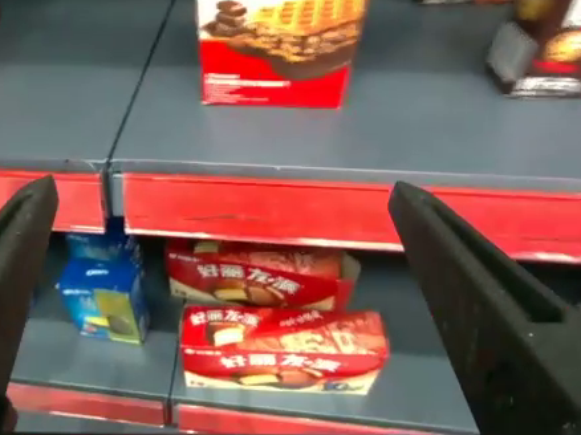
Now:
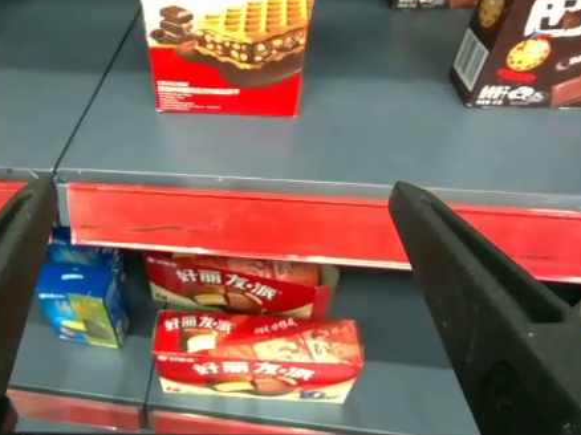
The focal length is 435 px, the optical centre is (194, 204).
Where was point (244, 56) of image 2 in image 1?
[296, 48]
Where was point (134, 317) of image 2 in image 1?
[155, 313]
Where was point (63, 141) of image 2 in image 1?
[113, 133]
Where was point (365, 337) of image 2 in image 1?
[389, 328]
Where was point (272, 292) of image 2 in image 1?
[294, 286]
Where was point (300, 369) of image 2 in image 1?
[326, 360]
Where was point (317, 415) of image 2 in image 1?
[341, 407]
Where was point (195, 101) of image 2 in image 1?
[243, 93]
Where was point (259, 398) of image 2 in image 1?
[283, 391]
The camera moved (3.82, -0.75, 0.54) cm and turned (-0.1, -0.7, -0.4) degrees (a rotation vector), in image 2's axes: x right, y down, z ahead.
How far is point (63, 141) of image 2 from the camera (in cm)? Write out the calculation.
Match in image 1: (113, 133)
Lens distortion: small
With the camera's turn undone = (113, 133) rotated by (0.1, 0.7, 0.4) degrees = (119, 132)
Disparity in x = 119 − 63 = 56 px
Pixels from centre = 119 − 194 = -75 px
Depth = (focal length × move right − pixels from centre × move ahead) ÷ disparity = (435 × 3.82 − (-75) × 0.54) ÷ 56 = (1661.7 − (-40.5)) ÷ 56 = 1702.2 ÷ 56 = 30.4 cm
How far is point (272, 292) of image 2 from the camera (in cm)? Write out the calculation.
Match in image 1: (294, 286)
Lens distortion: small
With the camera's turn undone = (294, 286) rotated by (0.1, 0.7, 0.4) degrees = (299, 286)
Disparity in x = 299 − 272 = 27 px
Pixels from centre = 299 − 194 = 105 px
Depth = (focal length × move right − pixels from centre × move ahead) ÷ disparity = (435 × 3.82 − 105 × 0.54) ÷ 27 = (1661.7 − 56.7) ÷ 27 = 1605 ÷ 27 = 59.4 cm
